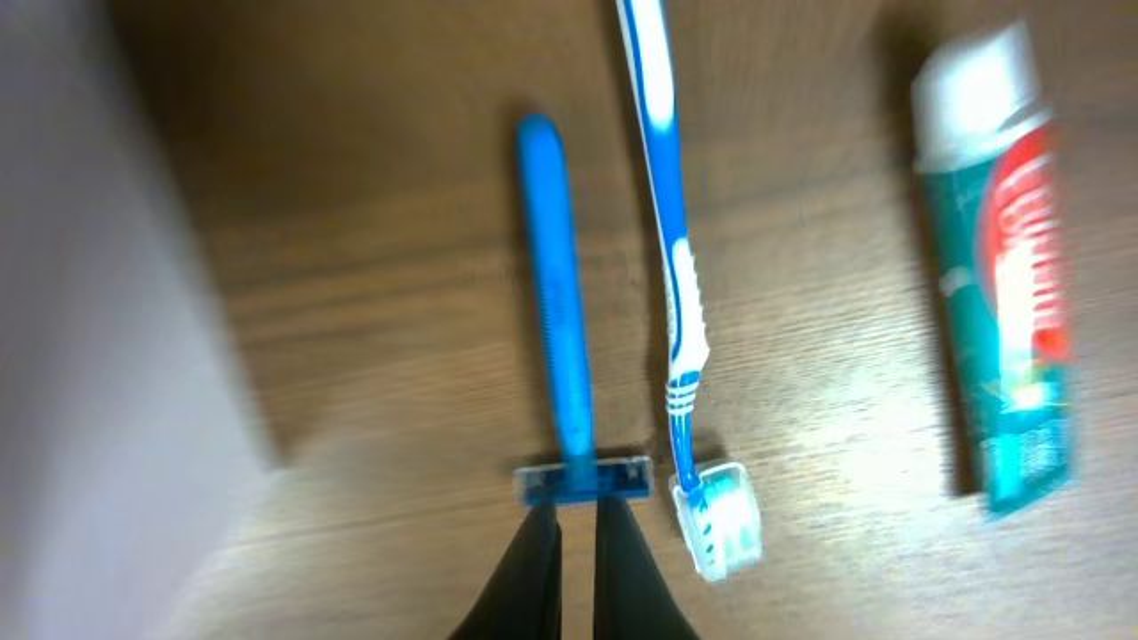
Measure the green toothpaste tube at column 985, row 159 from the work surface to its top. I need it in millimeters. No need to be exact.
22 millimeters
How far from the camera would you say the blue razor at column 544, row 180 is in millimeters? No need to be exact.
151 millimeters
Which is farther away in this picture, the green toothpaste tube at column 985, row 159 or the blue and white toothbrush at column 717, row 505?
the blue and white toothbrush
